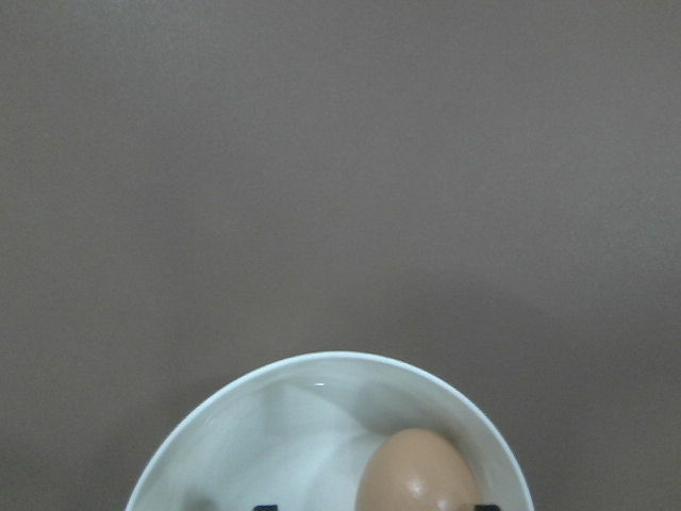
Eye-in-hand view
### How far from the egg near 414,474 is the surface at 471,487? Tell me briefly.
It's about 20 millimeters.

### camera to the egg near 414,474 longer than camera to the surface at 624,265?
no

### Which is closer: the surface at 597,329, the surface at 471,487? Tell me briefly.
The surface at 471,487 sits closer.

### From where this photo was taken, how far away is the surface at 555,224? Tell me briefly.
It's about 208 millimeters away.

